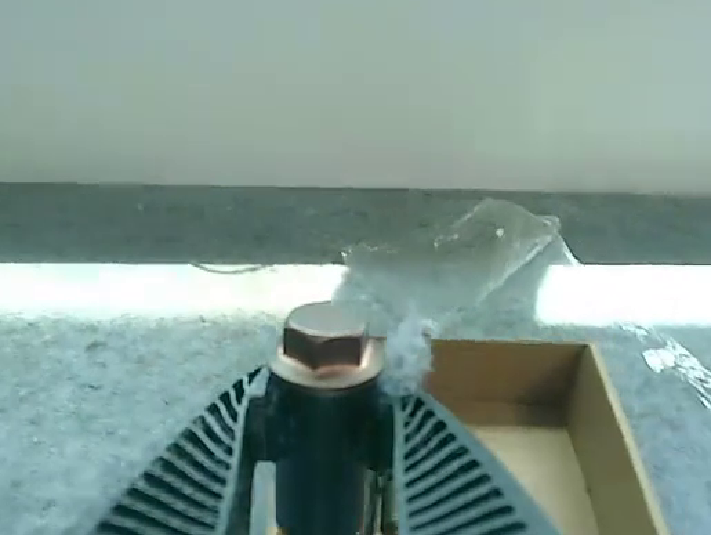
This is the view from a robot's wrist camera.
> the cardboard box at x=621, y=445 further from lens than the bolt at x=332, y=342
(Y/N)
Y
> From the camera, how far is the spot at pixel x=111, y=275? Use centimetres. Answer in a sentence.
By my estimate, the spot at pixel x=111, y=275 is 41.5 cm from the camera.
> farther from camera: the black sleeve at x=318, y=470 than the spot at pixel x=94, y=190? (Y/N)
N
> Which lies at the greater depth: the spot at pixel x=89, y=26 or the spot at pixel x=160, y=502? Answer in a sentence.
Of the spot at pixel x=89, y=26 and the spot at pixel x=160, y=502, the camera is farther from the spot at pixel x=89, y=26.
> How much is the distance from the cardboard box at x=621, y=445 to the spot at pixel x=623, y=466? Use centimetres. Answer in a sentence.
From the cardboard box at x=621, y=445 to the spot at pixel x=623, y=466 it is 0.9 cm.
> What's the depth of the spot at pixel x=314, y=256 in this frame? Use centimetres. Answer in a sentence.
From the viewpoint of this photo, the spot at pixel x=314, y=256 is 44.0 cm away.
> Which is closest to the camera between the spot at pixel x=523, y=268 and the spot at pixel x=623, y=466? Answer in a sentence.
In the depth comparison of the spot at pixel x=523, y=268 and the spot at pixel x=623, y=466, the closer one is the spot at pixel x=623, y=466.
